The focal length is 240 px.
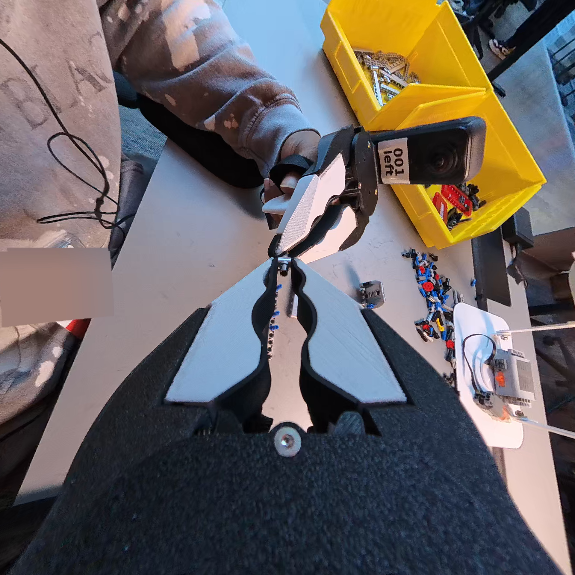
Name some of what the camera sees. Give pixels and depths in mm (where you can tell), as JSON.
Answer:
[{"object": "perforated beam", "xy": [273, 323]}, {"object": "white table", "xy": [193, 236], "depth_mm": 279}, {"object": "metal pin", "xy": [284, 263]}]

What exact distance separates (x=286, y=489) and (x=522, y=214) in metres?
0.80

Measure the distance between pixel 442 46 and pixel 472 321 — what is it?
0.58 metres

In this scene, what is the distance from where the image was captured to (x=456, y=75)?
1.689 feet

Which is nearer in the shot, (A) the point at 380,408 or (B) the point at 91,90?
(A) the point at 380,408

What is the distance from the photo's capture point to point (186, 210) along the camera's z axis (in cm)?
28.3

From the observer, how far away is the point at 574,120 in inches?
138.71

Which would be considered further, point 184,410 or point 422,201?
point 422,201

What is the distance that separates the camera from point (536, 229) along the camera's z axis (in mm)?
2145

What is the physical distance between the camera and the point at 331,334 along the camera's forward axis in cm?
8.5

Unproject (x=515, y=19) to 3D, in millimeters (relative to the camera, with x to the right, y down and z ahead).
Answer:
(2786, -3277, 2951)

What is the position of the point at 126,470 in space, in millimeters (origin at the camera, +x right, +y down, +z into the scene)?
(-34, 38, 51)

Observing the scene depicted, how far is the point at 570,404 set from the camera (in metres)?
1.61

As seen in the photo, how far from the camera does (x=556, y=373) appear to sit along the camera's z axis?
1.65m

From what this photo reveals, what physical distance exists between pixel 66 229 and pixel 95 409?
6.21 inches

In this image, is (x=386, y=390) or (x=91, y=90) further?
(x=91, y=90)

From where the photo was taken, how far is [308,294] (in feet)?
0.34

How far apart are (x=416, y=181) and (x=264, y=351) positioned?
0.22 metres
